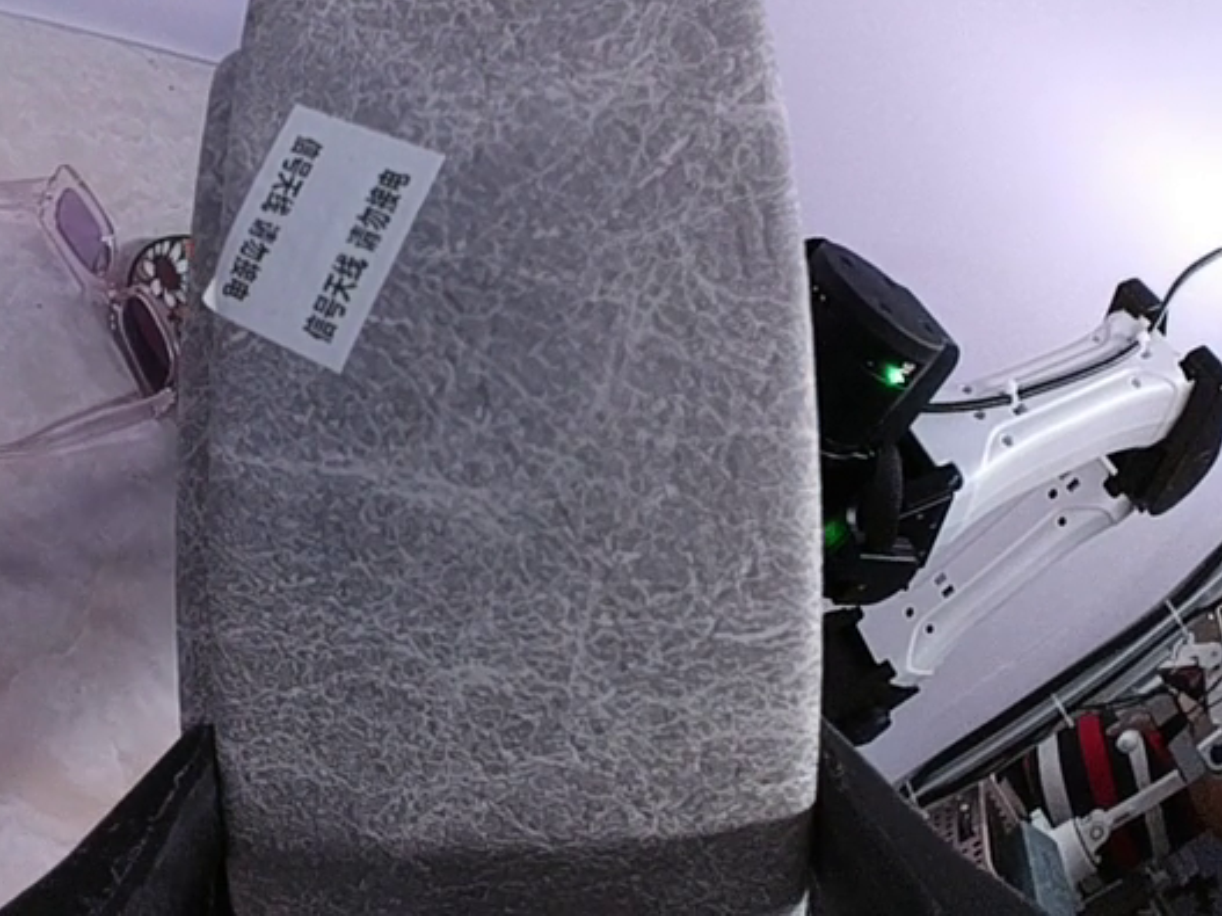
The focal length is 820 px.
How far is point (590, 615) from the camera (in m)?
0.076
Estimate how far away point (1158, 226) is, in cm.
55.5
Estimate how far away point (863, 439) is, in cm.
27.3
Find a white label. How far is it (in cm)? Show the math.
Location: (339, 191)
Opposite edges: (268, 336), (368, 130)
Apparent size = √((368 − 268)² + (336 − 130)²) = 229 px
True size ≈ 2.5 cm
Distance = focal length × true size / apparent size = 820 × 2.5 / 229 = 9.0 cm
